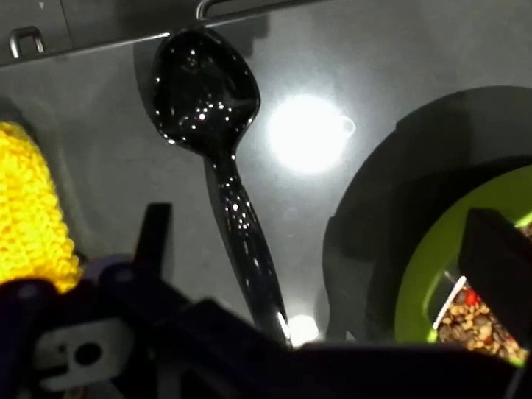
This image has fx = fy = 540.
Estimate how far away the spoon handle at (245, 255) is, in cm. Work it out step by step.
Physical span ≈ 2.3 cm
Endpoints: (231, 261), (268, 247)
Span in pixels = √((268 − 231)² + (261 − 247)²) = 40 px
Distance = focal length × physical span / span in pixels = 540 × 2.3 / 40 = 31.1 cm
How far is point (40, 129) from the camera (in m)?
0.30
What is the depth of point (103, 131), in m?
0.30
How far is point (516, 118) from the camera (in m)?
0.32
